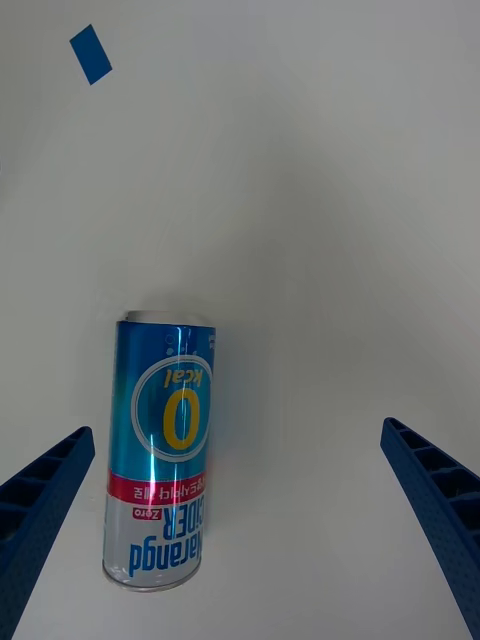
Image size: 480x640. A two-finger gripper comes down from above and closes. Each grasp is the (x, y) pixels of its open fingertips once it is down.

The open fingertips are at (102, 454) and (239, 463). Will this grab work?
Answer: Yes

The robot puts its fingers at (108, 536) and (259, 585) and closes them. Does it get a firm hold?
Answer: No

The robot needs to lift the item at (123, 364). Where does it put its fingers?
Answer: [[99, 434], [247, 445]]

